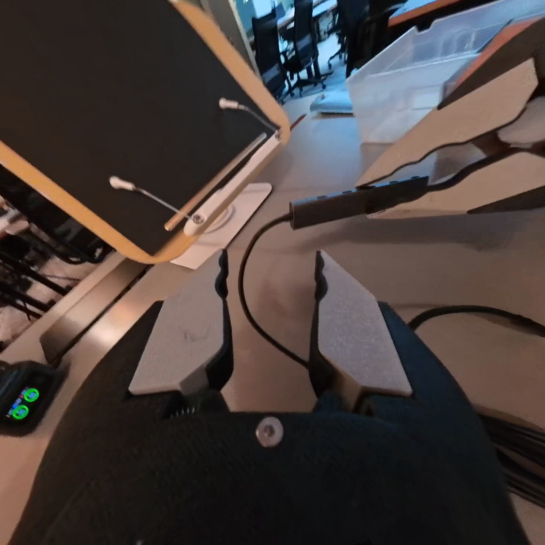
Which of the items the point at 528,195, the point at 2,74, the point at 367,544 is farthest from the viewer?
the point at 2,74

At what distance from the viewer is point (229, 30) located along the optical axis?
748mm

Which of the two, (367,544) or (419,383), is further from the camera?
(419,383)

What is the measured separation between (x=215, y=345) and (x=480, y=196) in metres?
0.19

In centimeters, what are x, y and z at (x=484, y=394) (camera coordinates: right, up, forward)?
(14.3, -8.2, 15.4)

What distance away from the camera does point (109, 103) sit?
0.834 ft

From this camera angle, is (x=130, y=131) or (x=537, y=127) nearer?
(x=537, y=127)

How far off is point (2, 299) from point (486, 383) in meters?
2.21

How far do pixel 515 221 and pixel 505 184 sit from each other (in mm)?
123

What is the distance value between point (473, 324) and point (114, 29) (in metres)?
0.49

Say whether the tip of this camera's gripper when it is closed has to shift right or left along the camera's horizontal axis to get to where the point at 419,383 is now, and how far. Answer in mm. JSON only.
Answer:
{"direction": "right", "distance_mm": 41}

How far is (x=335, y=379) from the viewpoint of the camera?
68mm

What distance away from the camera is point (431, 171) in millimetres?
310

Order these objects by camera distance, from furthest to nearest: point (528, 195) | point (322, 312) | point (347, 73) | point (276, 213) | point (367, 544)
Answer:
point (347, 73), point (276, 213), point (528, 195), point (322, 312), point (367, 544)

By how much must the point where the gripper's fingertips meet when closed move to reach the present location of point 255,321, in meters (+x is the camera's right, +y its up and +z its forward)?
(-0.019, -0.070, 0.108)

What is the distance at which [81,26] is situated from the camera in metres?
0.26

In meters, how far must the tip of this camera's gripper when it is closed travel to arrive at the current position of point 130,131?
0.24

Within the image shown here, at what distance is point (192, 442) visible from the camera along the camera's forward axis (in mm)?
48

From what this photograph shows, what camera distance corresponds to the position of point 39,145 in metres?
0.22

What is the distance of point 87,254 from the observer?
4.875 ft

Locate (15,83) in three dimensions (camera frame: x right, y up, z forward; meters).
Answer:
(-0.246, 0.181, 0.219)

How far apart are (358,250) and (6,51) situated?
1.340ft

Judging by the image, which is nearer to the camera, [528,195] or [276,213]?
[528,195]

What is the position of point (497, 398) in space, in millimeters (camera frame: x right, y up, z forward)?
(148, -83, 150)

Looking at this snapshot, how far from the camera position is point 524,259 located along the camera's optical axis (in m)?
0.20

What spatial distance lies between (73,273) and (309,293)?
3.06 metres

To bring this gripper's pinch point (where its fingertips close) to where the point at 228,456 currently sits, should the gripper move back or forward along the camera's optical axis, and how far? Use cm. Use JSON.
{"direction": "back", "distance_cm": 10.6}
